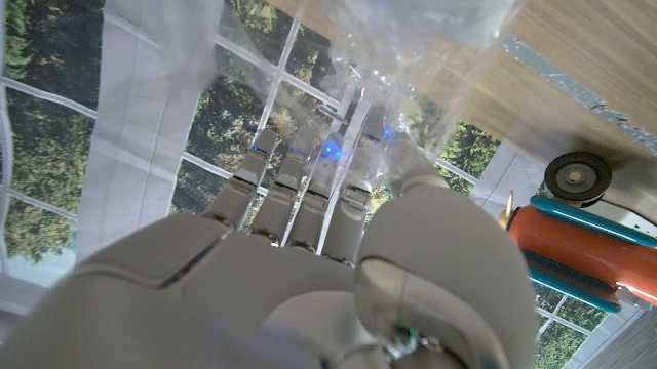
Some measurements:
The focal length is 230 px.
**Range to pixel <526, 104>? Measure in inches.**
9.6

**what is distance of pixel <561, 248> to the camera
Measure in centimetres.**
30.1

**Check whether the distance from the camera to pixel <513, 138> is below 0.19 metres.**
no

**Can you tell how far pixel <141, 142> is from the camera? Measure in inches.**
16.5

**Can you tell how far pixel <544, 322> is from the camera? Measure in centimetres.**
61.9

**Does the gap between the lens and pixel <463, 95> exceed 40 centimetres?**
no

